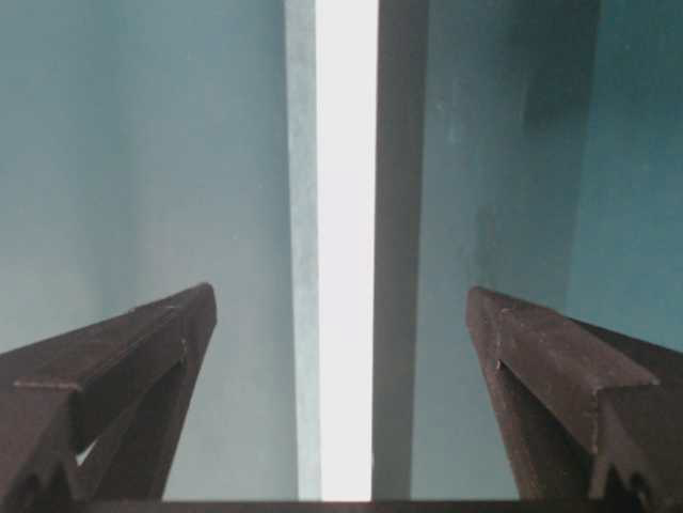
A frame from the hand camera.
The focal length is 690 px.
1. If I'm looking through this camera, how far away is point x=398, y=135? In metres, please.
0.216m
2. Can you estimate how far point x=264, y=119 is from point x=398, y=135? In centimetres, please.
4.2cm
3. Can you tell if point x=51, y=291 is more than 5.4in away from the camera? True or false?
True
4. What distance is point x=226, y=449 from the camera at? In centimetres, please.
26.0cm
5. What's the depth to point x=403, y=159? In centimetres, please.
21.9cm
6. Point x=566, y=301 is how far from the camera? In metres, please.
0.232m
